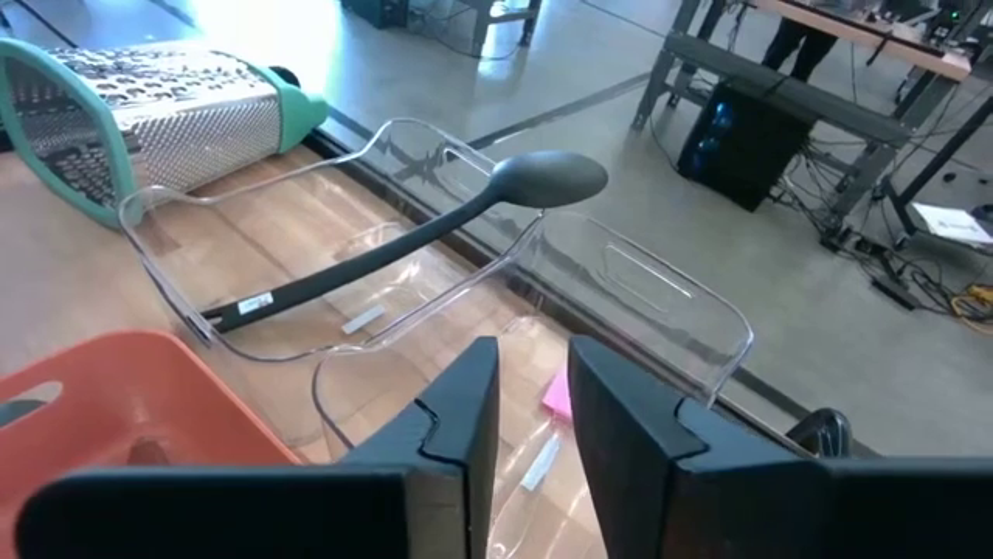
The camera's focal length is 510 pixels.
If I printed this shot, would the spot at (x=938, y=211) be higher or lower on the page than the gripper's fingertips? Higher
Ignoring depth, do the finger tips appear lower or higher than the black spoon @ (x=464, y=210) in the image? Lower
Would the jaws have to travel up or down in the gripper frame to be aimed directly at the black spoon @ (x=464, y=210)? Down
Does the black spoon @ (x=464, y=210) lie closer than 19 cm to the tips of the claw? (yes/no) No
